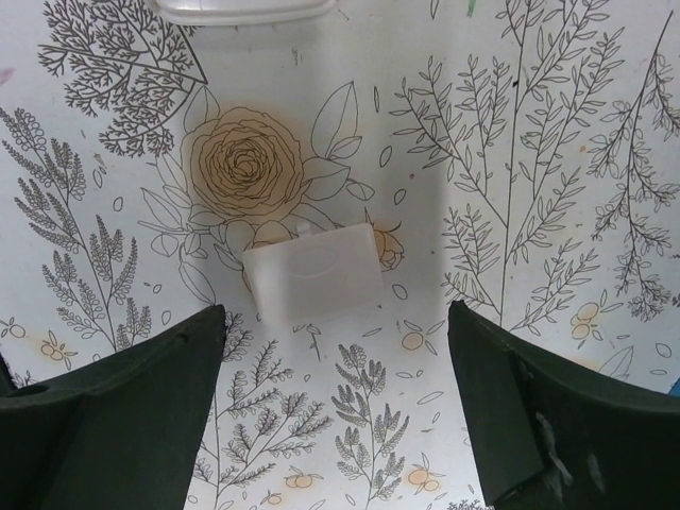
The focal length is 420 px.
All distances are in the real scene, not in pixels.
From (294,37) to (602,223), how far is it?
132mm

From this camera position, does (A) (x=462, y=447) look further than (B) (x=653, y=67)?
Yes

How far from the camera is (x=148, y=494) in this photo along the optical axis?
8.9 cm

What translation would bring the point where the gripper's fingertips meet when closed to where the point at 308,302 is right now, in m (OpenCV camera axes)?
(-0.011, -0.002, 0.015)

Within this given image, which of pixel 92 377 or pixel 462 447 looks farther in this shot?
pixel 462 447

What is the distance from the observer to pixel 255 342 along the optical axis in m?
0.17

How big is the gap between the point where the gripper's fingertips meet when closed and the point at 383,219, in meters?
0.04

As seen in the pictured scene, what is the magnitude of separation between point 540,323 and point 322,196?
110mm

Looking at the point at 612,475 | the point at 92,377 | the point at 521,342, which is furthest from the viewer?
the point at 521,342

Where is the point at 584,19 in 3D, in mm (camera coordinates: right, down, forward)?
(76, -75, 129)

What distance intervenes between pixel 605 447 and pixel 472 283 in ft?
0.36

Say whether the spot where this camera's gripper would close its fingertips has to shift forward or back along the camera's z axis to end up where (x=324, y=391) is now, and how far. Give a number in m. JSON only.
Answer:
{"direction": "forward", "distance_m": 0.038}

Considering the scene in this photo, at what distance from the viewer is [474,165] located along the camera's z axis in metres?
0.15

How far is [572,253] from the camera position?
16.5cm

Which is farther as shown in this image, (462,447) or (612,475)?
(462,447)

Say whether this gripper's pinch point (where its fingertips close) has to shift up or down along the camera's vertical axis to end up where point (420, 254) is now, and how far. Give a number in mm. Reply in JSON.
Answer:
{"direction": "up", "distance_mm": 21}

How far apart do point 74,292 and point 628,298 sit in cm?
22.5

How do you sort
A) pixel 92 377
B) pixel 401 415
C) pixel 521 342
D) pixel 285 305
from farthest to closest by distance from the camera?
pixel 401 415
pixel 285 305
pixel 521 342
pixel 92 377

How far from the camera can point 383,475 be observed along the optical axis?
0.21 m

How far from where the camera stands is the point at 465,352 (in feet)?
0.42

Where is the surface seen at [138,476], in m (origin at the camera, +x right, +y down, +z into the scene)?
(-0.041, 0.045, 0.085)

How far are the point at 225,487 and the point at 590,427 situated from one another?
0.20m

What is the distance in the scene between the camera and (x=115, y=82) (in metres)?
0.13

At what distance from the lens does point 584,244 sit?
0.538 ft

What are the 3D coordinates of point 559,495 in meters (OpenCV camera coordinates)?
(0.039, 0.043, 0.074)

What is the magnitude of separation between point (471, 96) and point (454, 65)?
11mm

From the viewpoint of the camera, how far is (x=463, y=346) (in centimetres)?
13.0
